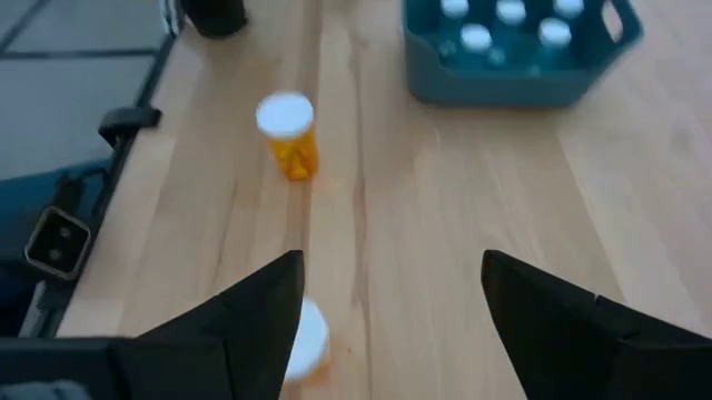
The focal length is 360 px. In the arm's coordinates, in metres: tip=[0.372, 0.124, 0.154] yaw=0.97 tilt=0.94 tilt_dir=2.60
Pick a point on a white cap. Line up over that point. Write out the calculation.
White cap: at (285, 110)
Spot straight below the gripper: (390, 359)
Gap right in the picture ≈ -0.077 m
Gap up in the picture ≈ 0.172 m
Picture right, in the arm's axes = (cos(yaw), sin(yaw)) = (cos(0.97), sin(0.97)) = (0.565, 0.825)
Picture up, in the arm's axes = (-sin(yaw), cos(yaw)) = (-0.825, 0.565)
Move = gap right × picture right + gap up × picture up = -0.077 × (0.565, 0.825) + 0.172 × (-0.825, 0.565) = (-0.185, 0.034) m
Goal = tip + move = (0.372, 0.124) + (-0.185, 0.034) = (0.187, 0.158) m
Length of the move = √((-0.185)² + 0.034²) = 0.188 m
Lined up already (within 0.02 m)? 0.188 ≥ 0.02, so no
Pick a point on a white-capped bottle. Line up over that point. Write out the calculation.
White-capped bottle: at (554, 32)
Spot straight below the gripper: (390, 359)
Gap right in the picture ≈ 0.163 m
Gap up in the picture ≈ 0.268 m
Picture right, in the arm's axes = (cos(yaw), sin(yaw)) = (cos(0.97), sin(0.97)) = (0.565, 0.825)
Picture up, in the arm's axes = (-sin(yaw), cos(yaw)) = (-0.825, 0.565)
Move = gap right × picture right + gap up × picture up = 0.163 × (0.565, 0.825) + 0.268 × (-0.825, 0.565) = (-0.129, 0.286) m
Goal = tip + move = (0.372, 0.124) + (-0.129, 0.286) = (0.243, 0.410) m
Length of the move = √((-0.129)² + 0.286²) = 0.314 m
Lined up already (within 0.02 m)? 0.314 ≥ 0.02, so no
